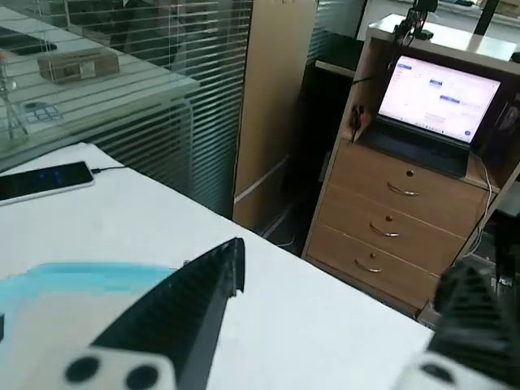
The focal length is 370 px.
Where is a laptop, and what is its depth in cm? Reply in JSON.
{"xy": [434, 106], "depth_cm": 123.3}
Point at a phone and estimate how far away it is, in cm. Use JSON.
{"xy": [19, 187], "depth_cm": 63.3}
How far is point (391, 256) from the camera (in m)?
1.354
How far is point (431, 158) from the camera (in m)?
1.177
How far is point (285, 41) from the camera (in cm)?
133.2
